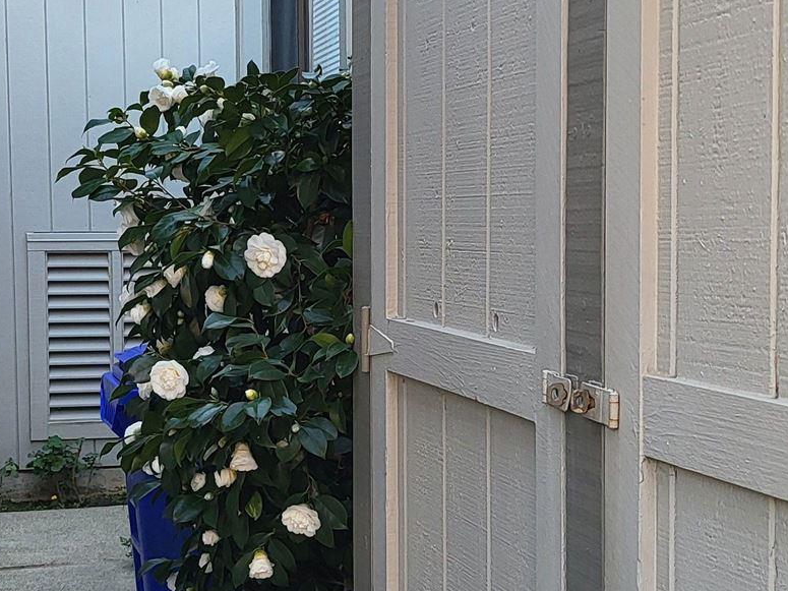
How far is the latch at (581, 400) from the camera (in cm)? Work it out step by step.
Edge pixels: (541, 384), (620, 410)
Actual size: about 9.4 cm
Size in the image = sqrt((620 - 541)^2 + (410 - 384)^2) = 83 px
Focal length: about 1620 px
Depth = focal length * actual size / size in the image = 1620 * 9.4 / 83 = 183.5 cm
